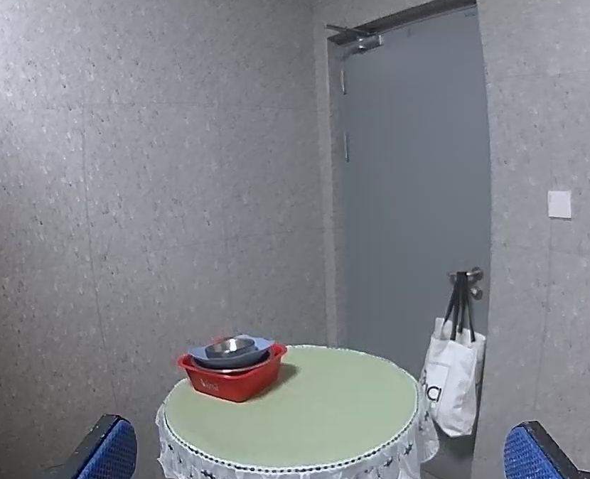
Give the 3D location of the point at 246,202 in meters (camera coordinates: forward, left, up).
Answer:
(1.679, 0.183, 0.138)

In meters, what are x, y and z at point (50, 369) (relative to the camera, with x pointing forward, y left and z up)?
(1.222, 0.774, -0.391)

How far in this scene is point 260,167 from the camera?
1.708 m

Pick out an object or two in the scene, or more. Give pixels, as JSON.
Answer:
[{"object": "blue-grey dish", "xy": [262, 347]}, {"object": "round table", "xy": [316, 402]}]

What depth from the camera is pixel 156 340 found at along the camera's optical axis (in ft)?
4.796

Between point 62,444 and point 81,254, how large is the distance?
0.639m

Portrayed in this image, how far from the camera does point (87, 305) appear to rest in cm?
130.1

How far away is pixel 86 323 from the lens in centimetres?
130.0

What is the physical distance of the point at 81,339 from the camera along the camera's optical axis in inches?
50.67

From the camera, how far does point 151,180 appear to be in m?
1.423

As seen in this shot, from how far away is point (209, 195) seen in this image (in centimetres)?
157.0

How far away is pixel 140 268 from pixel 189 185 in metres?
0.328

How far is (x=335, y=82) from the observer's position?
1803 mm

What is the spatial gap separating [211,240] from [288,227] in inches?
14.04

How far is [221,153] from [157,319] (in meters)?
0.624
